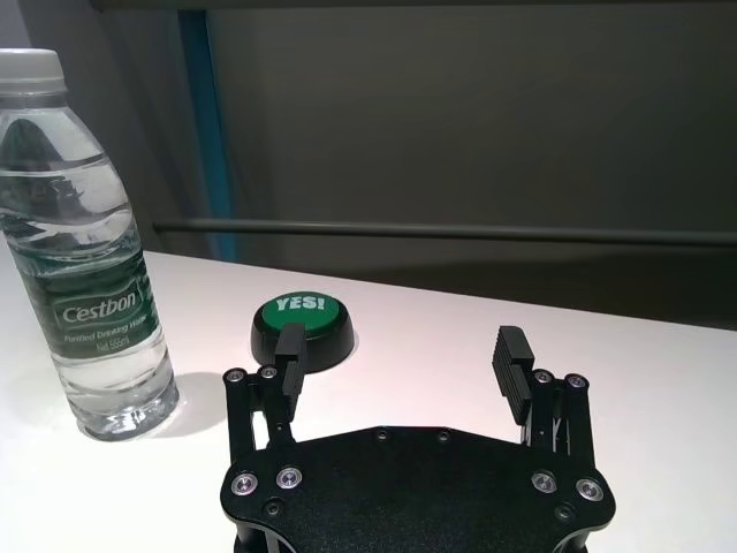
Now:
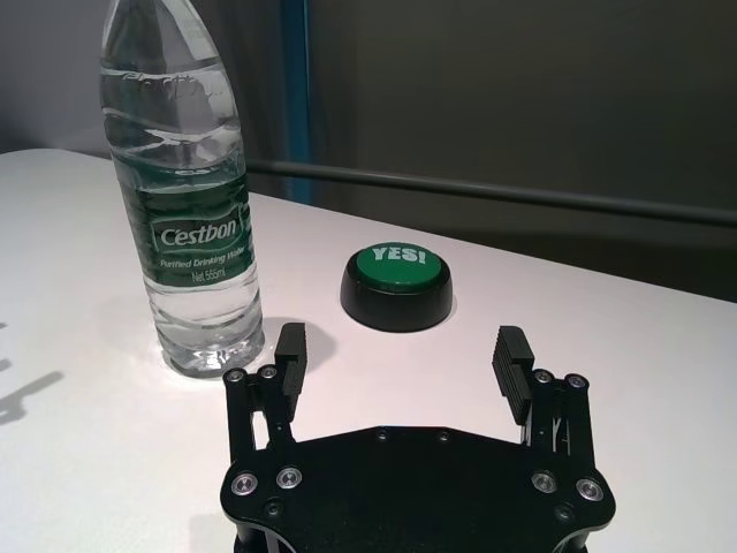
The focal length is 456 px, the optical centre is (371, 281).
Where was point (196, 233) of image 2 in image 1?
[96, 308]
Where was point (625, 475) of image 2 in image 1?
hidden
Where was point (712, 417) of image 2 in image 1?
hidden
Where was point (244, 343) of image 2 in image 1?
[156, 402]
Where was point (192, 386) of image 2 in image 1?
[111, 448]
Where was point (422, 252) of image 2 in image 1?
[320, 299]
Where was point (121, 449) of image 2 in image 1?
[35, 523]
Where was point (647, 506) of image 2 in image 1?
hidden
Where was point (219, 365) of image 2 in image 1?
[134, 425]
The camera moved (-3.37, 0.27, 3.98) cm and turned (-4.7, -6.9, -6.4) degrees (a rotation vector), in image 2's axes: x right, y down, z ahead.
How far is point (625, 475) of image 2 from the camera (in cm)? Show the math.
In image 1: hidden, so can't triangulate
Depth by eye ≈ 23.9 cm
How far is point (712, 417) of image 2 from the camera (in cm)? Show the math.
In image 1: hidden, so can't triangulate
Depth by eye ≈ 27.3 cm
